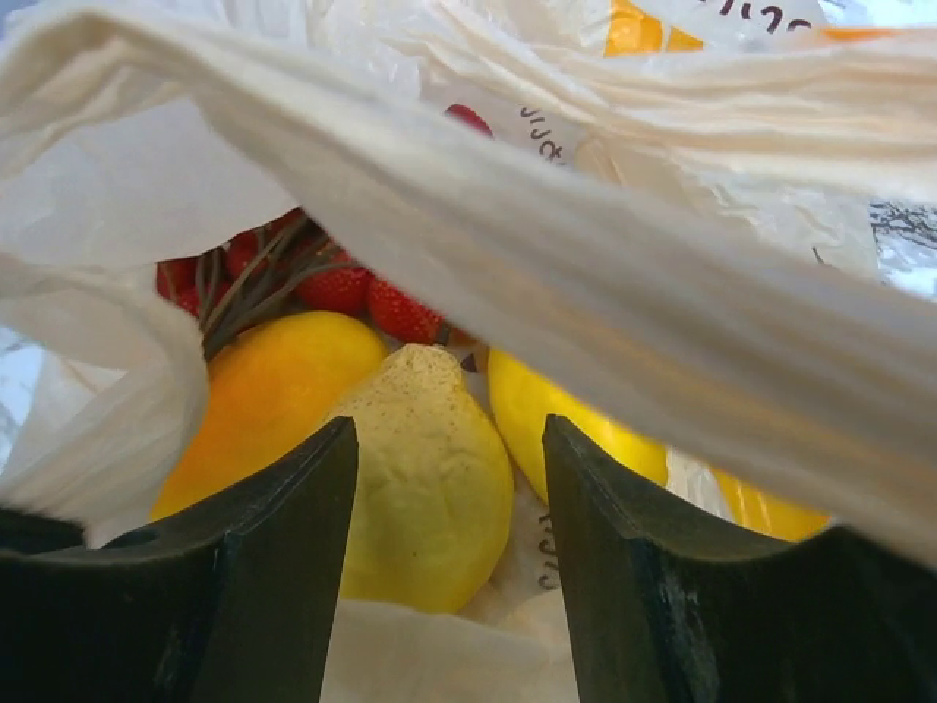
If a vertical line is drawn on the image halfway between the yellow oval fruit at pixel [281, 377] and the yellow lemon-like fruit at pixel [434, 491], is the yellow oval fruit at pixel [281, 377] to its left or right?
left
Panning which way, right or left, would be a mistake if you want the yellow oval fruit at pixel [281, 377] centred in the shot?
right
